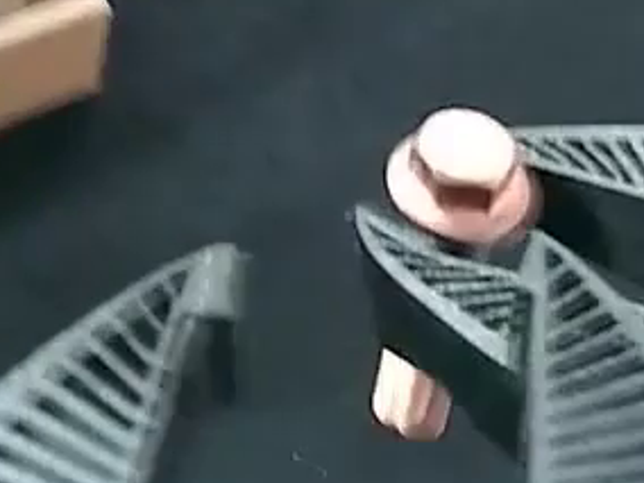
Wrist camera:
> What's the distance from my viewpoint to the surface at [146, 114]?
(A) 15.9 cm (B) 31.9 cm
B
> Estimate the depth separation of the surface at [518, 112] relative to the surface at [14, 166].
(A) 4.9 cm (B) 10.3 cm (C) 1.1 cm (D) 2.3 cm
A
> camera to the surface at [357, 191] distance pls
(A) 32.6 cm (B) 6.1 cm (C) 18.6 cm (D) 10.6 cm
A
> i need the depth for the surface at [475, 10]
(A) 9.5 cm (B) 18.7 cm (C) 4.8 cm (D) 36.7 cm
D
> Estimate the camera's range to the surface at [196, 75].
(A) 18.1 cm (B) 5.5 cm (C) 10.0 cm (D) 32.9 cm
D
